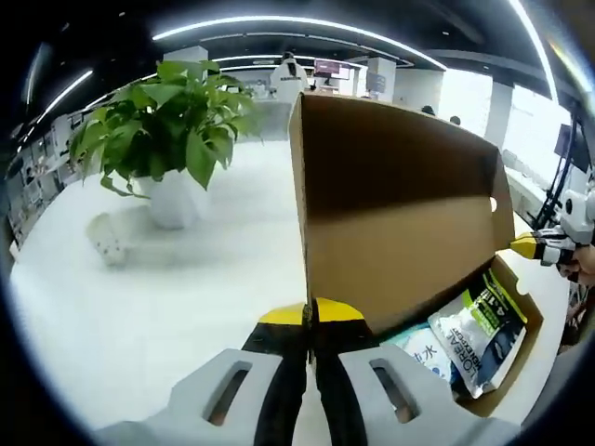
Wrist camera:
- camera range gap the spot at pixel (413, 72) over the spot at pixel (175, 89): 169.7in
- depth order the spot at pixel (296, 336) vs the spot at pixel (152, 205) - farther: The spot at pixel (152, 205)
- distance camera to the spot at pixel (350, 322): 3.0in
- the spot at pixel (416, 92) depth value: 182.7in
- the spot at pixel (290, 321) z distance from camera: 3.3in
